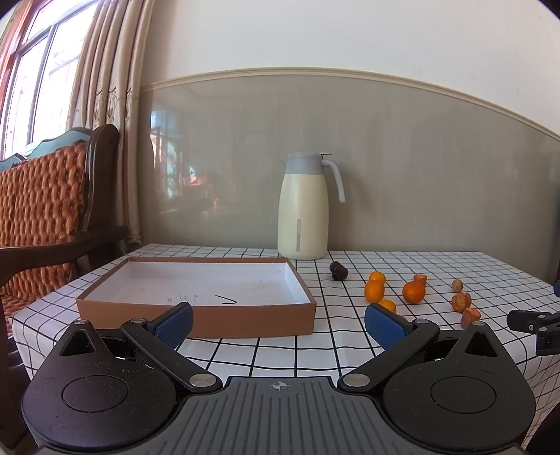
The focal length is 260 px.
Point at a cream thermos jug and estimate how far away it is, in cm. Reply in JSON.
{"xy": [304, 200], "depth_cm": 63.7}
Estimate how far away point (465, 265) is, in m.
0.599
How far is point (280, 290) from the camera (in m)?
0.468
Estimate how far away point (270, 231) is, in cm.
80.2
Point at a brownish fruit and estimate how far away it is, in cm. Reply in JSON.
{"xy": [461, 300], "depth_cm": 35.1}
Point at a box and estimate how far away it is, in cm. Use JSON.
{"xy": [238, 297], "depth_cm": 43.4}
